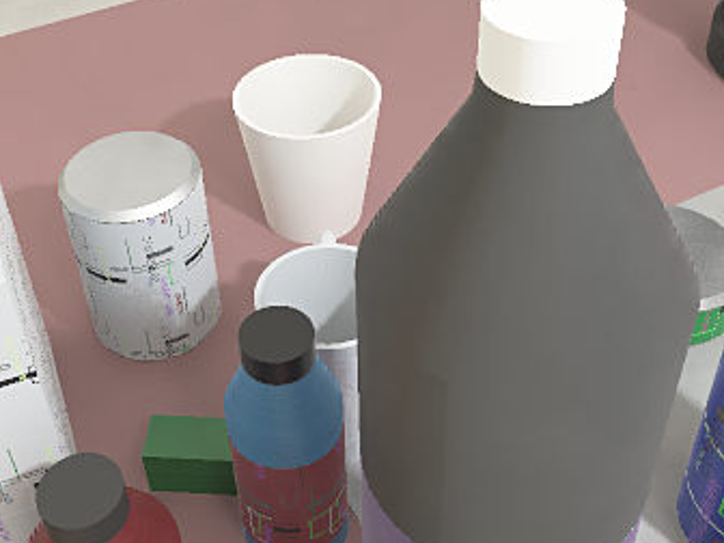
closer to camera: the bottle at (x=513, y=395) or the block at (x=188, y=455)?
bottle
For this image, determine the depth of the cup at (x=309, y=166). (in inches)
22.5
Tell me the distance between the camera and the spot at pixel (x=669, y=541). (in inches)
18.9
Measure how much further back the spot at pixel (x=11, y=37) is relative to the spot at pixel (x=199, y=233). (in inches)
11.6
